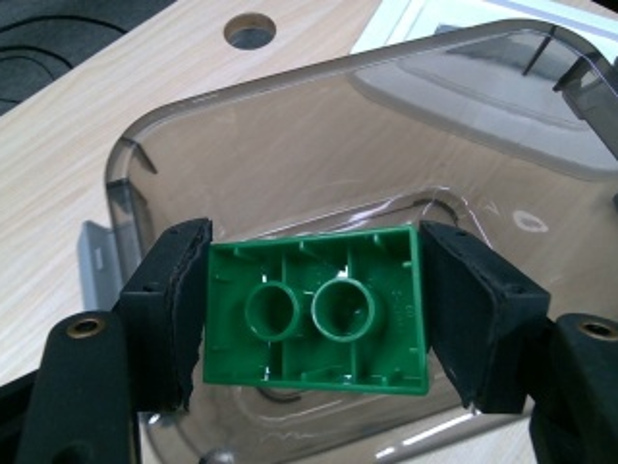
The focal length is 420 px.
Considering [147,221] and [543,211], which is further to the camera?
[543,211]

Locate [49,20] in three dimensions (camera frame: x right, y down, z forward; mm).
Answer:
(-821, -670, 1260)

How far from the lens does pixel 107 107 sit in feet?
1.15

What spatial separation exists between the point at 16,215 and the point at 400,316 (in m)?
0.33

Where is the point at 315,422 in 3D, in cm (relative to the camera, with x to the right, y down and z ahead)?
(0.4, 11.5, 25.4)

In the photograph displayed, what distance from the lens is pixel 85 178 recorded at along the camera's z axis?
32.0 cm

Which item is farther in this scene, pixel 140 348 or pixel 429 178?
pixel 429 178

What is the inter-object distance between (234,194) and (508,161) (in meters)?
0.22

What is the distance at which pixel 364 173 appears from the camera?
330 millimetres

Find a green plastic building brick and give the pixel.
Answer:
[317,319]

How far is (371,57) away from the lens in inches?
8.07

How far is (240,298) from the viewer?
0.310 ft

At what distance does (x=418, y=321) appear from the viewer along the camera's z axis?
3.37 inches

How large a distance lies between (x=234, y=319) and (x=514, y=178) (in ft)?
0.99

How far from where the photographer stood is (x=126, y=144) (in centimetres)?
18.1

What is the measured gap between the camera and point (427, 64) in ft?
0.71

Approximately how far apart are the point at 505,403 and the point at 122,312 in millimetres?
70

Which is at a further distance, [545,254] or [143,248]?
[545,254]
